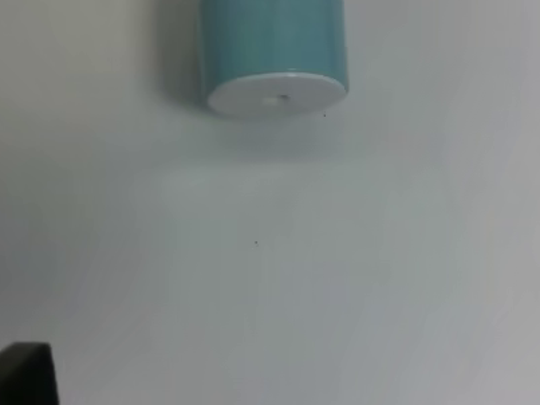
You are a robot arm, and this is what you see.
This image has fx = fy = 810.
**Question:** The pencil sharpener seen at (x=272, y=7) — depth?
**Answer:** 12.4 in.

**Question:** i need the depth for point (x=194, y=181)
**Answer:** 15.5 in.

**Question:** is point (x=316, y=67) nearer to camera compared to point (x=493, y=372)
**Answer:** Yes.

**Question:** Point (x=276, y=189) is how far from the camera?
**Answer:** 15.6 in.

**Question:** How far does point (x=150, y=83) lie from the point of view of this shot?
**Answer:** 15.8 in.

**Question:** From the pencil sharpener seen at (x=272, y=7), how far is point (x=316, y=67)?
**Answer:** 1.1 in.

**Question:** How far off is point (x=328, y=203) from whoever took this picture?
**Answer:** 15.6 in.

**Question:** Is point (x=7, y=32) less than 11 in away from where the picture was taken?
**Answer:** No.

